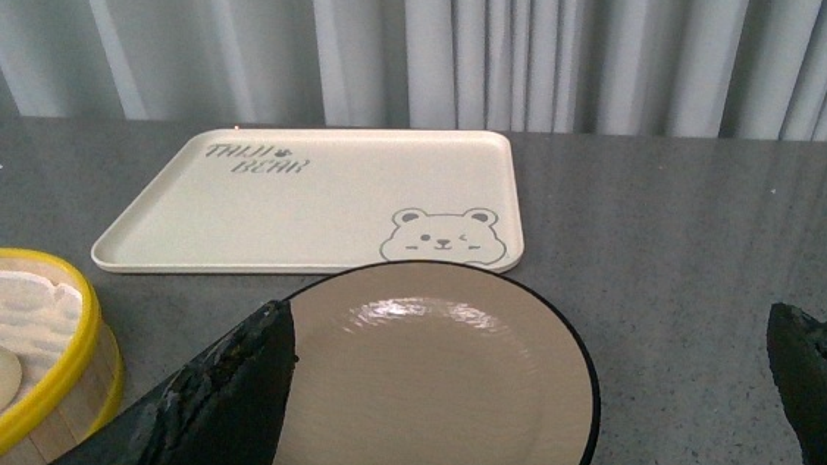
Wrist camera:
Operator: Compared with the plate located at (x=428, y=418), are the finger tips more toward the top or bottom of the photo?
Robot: The finger tips are nearer the top of the photo than the plate located at (x=428, y=418).
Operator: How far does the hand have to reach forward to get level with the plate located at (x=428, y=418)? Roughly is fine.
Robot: That'd be 16 cm.
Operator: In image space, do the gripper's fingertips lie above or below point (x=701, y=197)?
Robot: The gripper's fingertips appear below point (x=701, y=197) in the photo.
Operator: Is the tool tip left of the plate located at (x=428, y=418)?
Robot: no
